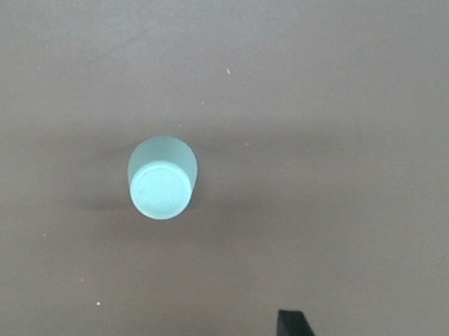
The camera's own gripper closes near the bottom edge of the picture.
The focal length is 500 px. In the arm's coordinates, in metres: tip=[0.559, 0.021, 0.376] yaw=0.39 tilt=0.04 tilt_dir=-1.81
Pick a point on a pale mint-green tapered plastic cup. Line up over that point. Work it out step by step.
Pale mint-green tapered plastic cup: pixel (161, 162)
Where the gripper would land: (159, 155)
Error right in the picture ~ 0.003 m
Error up in the picture ~ -0.004 m
Picture right, in the arm's axes = (cos(yaw), sin(yaw)) = (cos(0.39), sin(0.39)) = (0.925, 0.380)
Picture up, in the arm's axes = (-sin(yaw), cos(yaw)) = (-0.380, 0.925)
Move = error right * picture right + error up * picture up = 0.003 * (0.925, 0.380) + (-0.004) * (-0.380, 0.925) = (0.004, -0.003) m
New position = tip + move = (0.559, 0.021) + (0.004, -0.003) = (0.563, 0.018) m
Length of the move = sqrt(0.004**2 + (-0.003)**2) = 0.005 m
Lined up already (within 0.02 m)? 0.005 < 0.02, so yes
